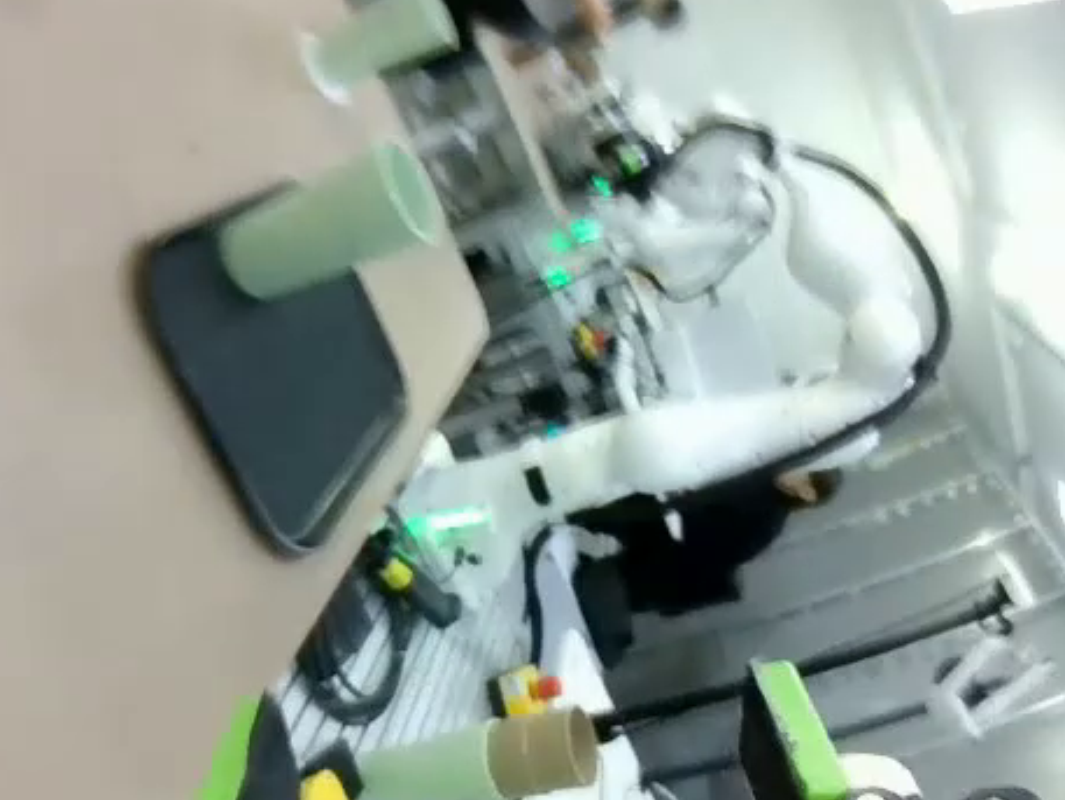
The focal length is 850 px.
With fingers that open to 5 cm, is the mint cup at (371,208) narrow enough for the gripper to close around it? Answer: no
Is it left or right that the mint cup needs to move in order to be horizontally centred in the image? Answer: right
